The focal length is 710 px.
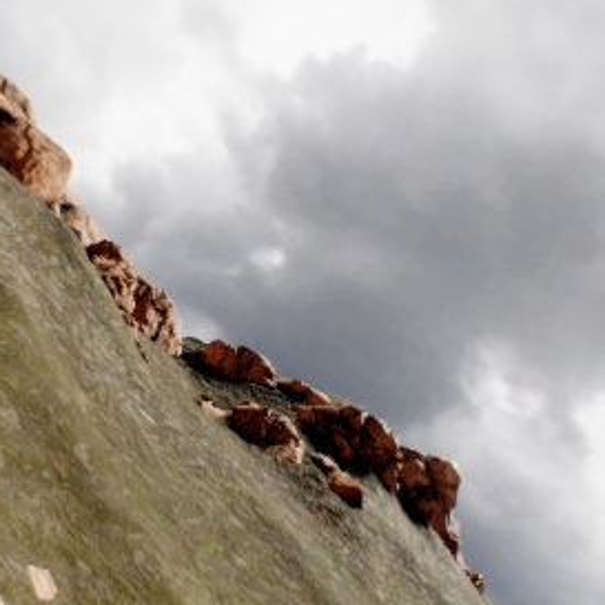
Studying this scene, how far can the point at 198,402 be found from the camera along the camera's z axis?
53933 mm

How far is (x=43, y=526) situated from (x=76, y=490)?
2896 mm

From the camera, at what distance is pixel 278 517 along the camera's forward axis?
40.3m

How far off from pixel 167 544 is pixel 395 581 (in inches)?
1052

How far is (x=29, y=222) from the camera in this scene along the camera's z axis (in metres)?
46.5

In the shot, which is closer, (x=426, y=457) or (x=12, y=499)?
(x=12, y=499)

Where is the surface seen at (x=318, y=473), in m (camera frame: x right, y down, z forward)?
(0.84, 12.91, 53.99)

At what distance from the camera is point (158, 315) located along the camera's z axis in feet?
205

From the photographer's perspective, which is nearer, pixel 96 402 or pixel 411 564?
pixel 96 402

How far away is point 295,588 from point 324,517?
57.9ft

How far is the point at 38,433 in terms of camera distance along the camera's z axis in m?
22.5

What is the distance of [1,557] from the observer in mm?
15448

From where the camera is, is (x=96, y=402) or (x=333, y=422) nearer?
(x=96, y=402)

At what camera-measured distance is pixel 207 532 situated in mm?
29362

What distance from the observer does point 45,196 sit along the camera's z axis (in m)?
58.3

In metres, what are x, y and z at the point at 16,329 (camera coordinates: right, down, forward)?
(-11.24, 1.04, 26.56)

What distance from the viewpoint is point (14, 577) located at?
15315 millimetres

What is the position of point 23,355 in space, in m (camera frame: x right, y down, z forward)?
(-10.51, 1.99, 25.45)

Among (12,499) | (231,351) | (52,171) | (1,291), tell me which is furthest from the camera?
(231,351)

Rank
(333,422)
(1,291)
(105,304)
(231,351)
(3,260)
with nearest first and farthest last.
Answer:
(1,291), (3,260), (105,304), (333,422), (231,351)

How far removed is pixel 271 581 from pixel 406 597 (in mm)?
18895

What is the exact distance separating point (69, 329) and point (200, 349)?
36971 mm

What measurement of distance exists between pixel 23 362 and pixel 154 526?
7594 mm
